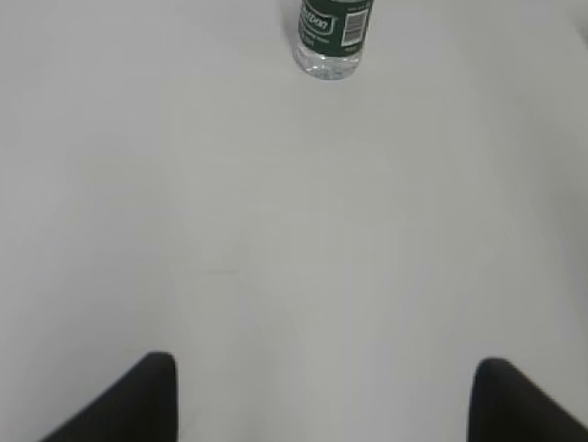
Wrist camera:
Now determine: the spot at (374, 433) or the spot at (154, 66), which is farther from the camera?
a) the spot at (374, 433) b) the spot at (154, 66)
b
What distance separates the spot at (89, 332) from the camera?
a) 198 millimeters b) 108 millimeters c) 362 millimeters
c
In this picture, how far from the camera is the spot at (438, 236)?
a) 427 millimeters b) 718 millimeters
a
Which one is more distant from the lens: the spot at (583, 416) or the spot at (360, 25)?
a) the spot at (583, 416) b) the spot at (360, 25)
b
Quick sanity check: the spot at (562, 256) more than 220 millimeters out from the camera?
a) No b) Yes
b
What is the Euclidean distance between the spot at (374, 433) and the spot at (583, 416)?
a) 126 millimeters b) 67 millimeters
a
